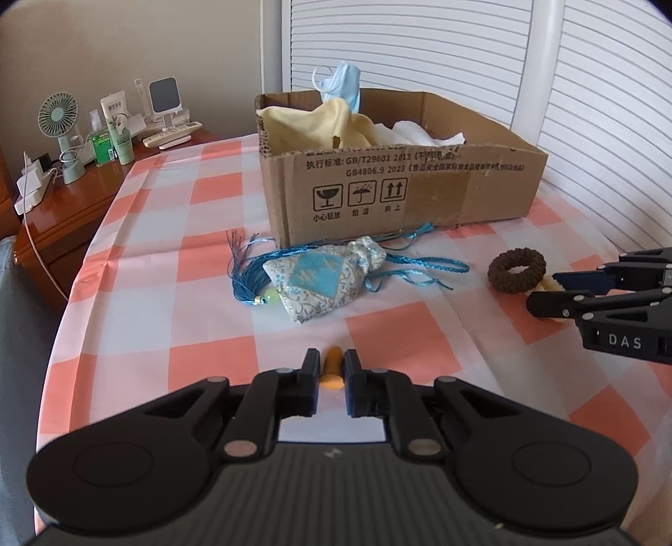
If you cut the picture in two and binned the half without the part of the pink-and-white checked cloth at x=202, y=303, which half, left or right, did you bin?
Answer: Right.
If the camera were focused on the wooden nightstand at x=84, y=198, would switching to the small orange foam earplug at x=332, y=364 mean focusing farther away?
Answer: No.
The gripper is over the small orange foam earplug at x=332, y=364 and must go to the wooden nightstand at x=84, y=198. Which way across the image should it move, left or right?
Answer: Left.
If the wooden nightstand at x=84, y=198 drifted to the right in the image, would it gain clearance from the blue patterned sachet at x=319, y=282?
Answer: No.
